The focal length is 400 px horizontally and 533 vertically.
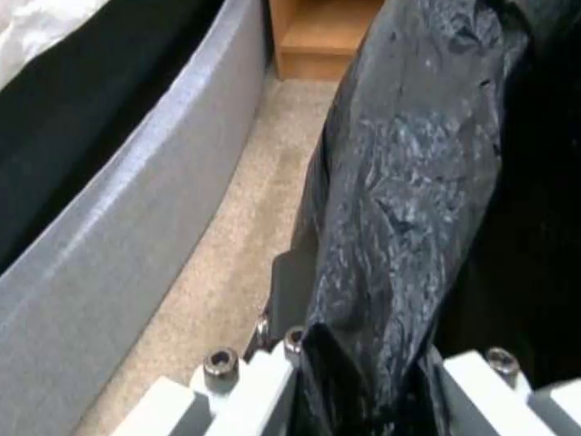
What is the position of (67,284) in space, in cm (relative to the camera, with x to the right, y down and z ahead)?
(-26.3, 5.9, 46.2)

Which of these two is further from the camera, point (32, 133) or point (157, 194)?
point (157, 194)

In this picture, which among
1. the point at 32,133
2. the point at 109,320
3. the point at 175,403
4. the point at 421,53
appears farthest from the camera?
the point at 109,320

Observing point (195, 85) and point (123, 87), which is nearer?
point (123, 87)

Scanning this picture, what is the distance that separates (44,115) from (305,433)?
0.471 meters

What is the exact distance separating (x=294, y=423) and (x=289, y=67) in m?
0.906

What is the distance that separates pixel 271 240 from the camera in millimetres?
674

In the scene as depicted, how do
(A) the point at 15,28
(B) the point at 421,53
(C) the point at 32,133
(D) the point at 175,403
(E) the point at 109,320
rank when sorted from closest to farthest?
(D) the point at 175,403 < (B) the point at 421,53 < (A) the point at 15,28 < (C) the point at 32,133 < (E) the point at 109,320

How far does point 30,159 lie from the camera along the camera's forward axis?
1.443 feet

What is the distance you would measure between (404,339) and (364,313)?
0.010m

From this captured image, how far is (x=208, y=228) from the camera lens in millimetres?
709

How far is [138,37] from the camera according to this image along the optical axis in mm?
567

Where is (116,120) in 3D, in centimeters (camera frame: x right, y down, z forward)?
(-23.8, -9.9, 54.6)

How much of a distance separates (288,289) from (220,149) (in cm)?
61.7

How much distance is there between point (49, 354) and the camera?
456 millimetres

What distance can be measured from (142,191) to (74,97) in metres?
0.118

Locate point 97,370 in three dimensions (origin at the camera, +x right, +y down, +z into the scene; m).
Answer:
(-0.261, 0.154, 0.524)

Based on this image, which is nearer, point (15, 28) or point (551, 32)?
point (551, 32)

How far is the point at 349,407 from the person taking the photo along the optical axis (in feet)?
0.296

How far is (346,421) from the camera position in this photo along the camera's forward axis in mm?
91

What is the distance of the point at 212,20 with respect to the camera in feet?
2.482

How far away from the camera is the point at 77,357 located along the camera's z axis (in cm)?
49.2

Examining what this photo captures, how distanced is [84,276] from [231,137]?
0.346 metres
